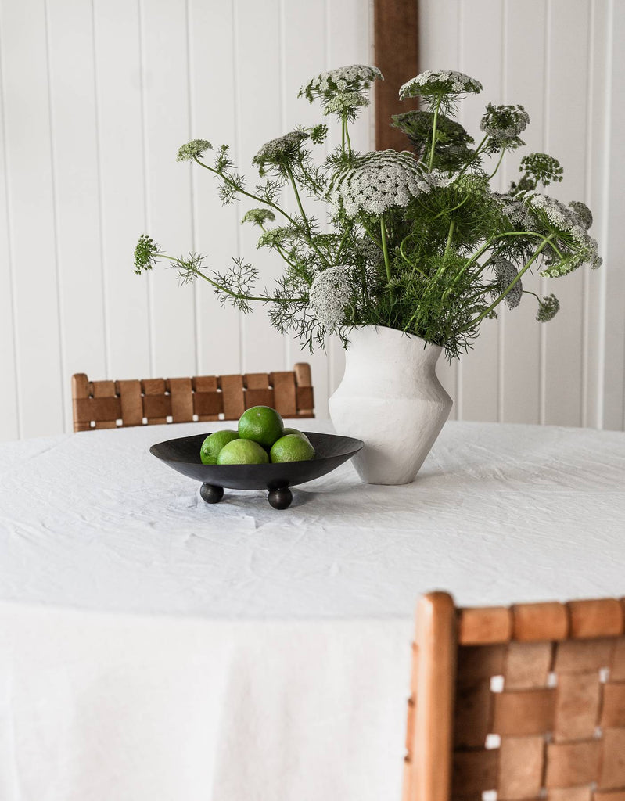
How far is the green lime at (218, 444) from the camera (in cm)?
112.2
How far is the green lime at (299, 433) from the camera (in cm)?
115.8
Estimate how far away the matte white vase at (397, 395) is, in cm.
123.5
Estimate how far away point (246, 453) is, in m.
1.068
